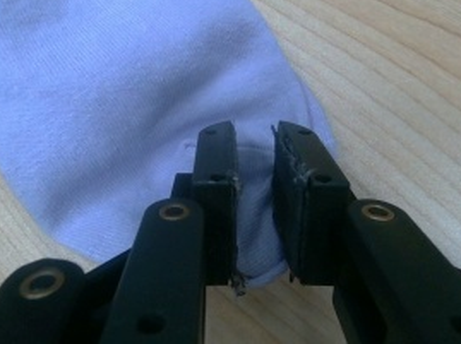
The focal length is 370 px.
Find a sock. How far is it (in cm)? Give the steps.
Pixel: (112, 52)
Endpoints: (5, 179), (257, 14)
Span in the image = sqrt((257 - 5)^2 + (179 - 14)^2) = 301 px
True span ≈ 8.5 cm
Depth = focal length * true span / span in the image = 370 * 8.5 / 301 = 10.4 cm
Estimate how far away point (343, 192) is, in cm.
7.0
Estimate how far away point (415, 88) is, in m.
0.121
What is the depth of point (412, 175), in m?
0.111
